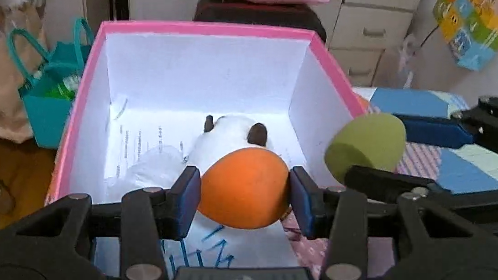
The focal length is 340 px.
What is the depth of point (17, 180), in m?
0.910
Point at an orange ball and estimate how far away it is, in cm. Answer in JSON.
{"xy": [246, 187], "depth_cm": 14.0}
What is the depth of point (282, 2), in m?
0.888
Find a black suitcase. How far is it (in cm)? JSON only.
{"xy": [213, 9], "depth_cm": 86.4}
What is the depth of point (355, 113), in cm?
25.1
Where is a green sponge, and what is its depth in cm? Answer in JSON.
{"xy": [373, 141], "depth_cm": 17.1}
